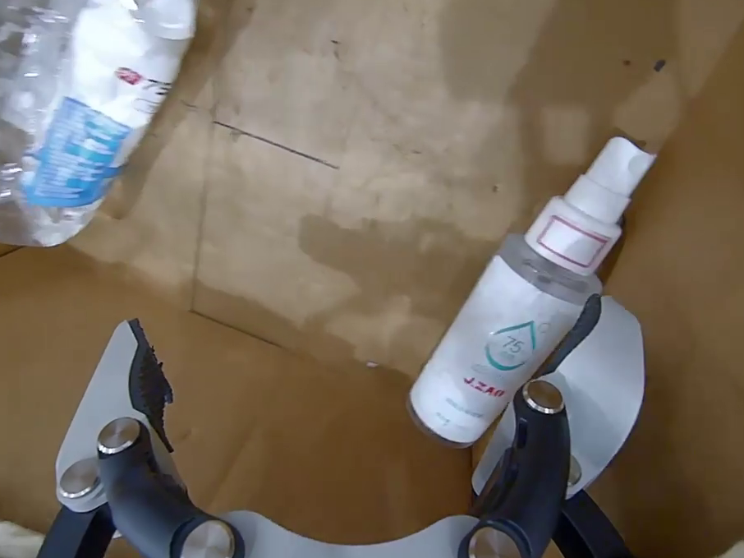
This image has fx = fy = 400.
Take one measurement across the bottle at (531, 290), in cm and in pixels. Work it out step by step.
Actual span ≈ 14.1 cm
Opposite edges: (422, 428), (642, 151)
Apparent span = sqrt((642 - 422)^2 + (428 - 151)^2) = 354 px
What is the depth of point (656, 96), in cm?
13.7
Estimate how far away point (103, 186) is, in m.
0.185
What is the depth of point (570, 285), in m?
0.142
